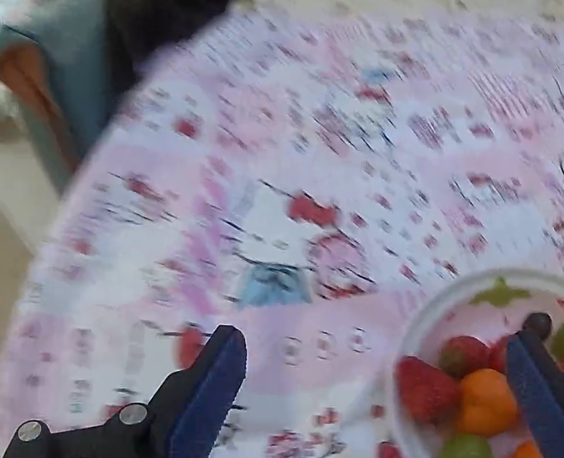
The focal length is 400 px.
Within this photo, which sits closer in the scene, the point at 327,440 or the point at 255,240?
the point at 327,440

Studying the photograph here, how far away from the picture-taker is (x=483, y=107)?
0.43 m

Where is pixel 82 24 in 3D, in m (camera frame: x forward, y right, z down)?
(0.385, -0.249, -0.231)

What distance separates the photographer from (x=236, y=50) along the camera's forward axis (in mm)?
507

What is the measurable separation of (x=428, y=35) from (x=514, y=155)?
36.2cm

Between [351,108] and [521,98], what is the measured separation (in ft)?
0.74

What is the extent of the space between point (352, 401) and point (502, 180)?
26.0cm

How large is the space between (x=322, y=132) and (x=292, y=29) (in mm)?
353

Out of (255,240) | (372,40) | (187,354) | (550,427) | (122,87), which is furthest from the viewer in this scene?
(372,40)

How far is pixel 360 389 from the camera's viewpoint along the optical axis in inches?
9.27

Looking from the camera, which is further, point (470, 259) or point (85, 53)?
point (85, 53)

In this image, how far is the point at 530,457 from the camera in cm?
16.5

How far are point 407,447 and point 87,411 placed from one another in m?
0.21

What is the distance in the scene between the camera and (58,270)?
0.28 meters

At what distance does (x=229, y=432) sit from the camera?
9.03 inches

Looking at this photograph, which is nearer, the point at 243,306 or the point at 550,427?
the point at 550,427

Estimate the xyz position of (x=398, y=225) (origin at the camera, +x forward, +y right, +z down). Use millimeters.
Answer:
(320, 96, -3)

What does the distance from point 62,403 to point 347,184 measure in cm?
30.0

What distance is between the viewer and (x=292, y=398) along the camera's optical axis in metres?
0.24

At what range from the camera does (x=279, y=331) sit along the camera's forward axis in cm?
26.5

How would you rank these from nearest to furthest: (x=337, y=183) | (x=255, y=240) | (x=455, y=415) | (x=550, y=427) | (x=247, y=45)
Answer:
(x=550, y=427), (x=455, y=415), (x=255, y=240), (x=337, y=183), (x=247, y=45)

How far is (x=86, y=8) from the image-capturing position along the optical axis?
0.39 metres

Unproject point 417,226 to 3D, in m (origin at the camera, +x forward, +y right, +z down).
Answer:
(0.317, 0.112, -0.002)
